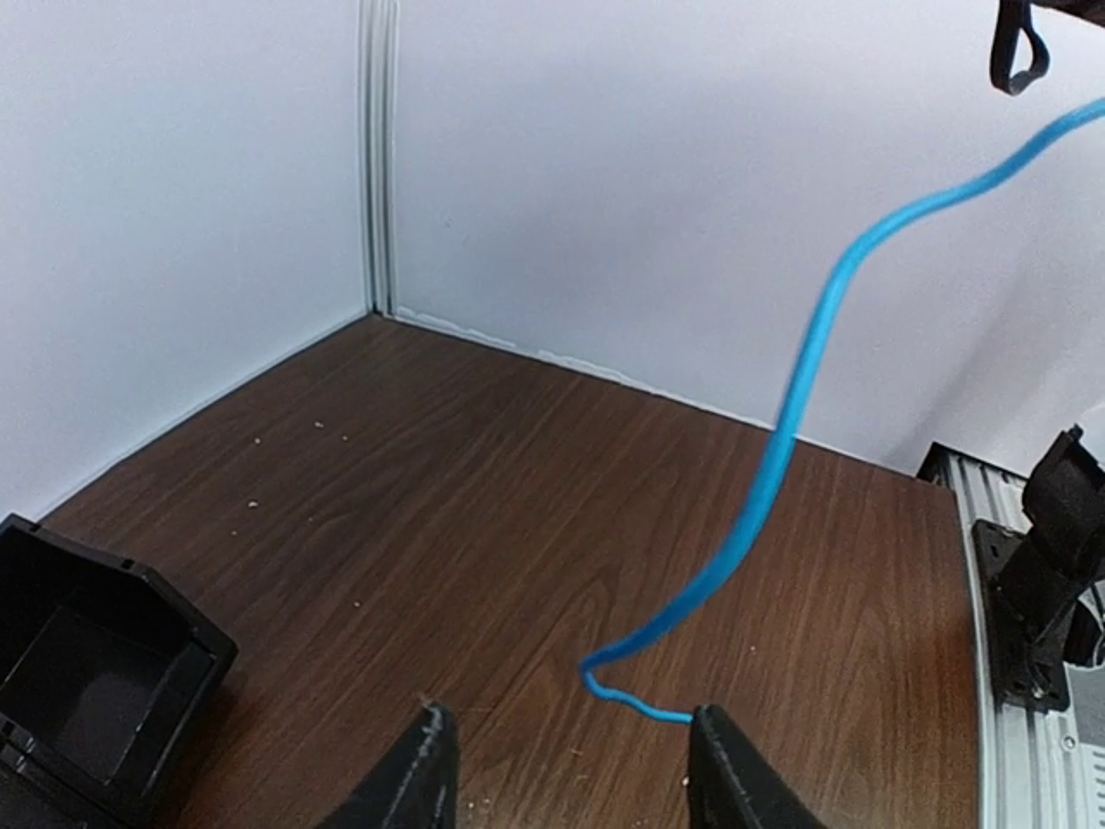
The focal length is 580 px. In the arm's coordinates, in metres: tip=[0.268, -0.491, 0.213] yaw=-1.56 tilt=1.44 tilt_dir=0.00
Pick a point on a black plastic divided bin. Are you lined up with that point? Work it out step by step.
Black plastic divided bin: pixel (113, 664)
Where the gripper would land, going straight down: below the image
Offset right in the image ≈ -0.273 m
Offset up in the image ≈ 0.096 m
Image right, in the arm's axes = (cos(yaw), sin(yaw)) = (cos(-1.56), sin(-1.56)) = (0.011, -1.000)
Image up, in the arm's axes = (-sin(yaw), cos(yaw)) = (1.000, 0.011)
Move = offset right * image right + offset up * image up = -0.273 * (0.011, -1.000) + 0.096 * (1.000, 0.011) = (0.093, 0.274) m
New position = tip + move = (0.268, -0.491) + (0.093, 0.274) = (0.361, -0.217) m
Distance to move = sqrt(0.093^2 + 0.274^2) = 0.289 m
Lined up (within 0.02 m)? 0.289 >= 0.02, so no
